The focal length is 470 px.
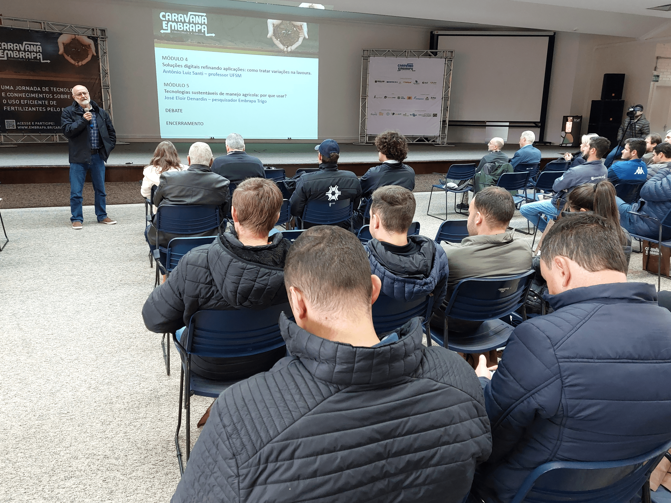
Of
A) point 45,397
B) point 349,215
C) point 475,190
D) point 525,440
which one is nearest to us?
point 525,440

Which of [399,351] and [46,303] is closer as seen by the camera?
[399,351]

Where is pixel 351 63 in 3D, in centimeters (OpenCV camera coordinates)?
(39, -451, 1136)

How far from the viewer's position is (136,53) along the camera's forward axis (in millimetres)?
9502

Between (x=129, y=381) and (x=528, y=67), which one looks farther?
(x=528, y=67)

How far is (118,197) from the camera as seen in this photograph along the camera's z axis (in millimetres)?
7001

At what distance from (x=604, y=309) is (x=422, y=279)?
3.15 feet

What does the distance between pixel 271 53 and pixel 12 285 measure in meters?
7.50

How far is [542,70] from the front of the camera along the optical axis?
39.6 ft

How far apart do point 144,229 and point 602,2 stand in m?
8.98

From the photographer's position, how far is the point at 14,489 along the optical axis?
1.82 m

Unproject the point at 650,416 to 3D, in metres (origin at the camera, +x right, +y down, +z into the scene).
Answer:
(0.67, 0.35, 1.02)

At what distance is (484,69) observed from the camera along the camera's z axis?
1201 centimetres

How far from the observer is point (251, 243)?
1966 mm

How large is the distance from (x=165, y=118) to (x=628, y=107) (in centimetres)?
1125

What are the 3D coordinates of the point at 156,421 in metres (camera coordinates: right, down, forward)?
(-0.85, 0.81, 2.26)

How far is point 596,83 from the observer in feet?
42.4

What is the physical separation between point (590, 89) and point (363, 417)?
585 inches

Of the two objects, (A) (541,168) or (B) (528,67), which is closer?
(A) (541,168)

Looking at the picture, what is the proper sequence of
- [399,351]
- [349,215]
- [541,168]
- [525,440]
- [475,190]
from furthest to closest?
1. [541,168]
2. [475,190]
3. [349,215]
4. [525,440]
5. [399,351]

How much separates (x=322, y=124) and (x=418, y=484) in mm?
11202

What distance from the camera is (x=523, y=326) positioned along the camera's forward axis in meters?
1.14

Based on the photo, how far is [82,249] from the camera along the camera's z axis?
15.8ft
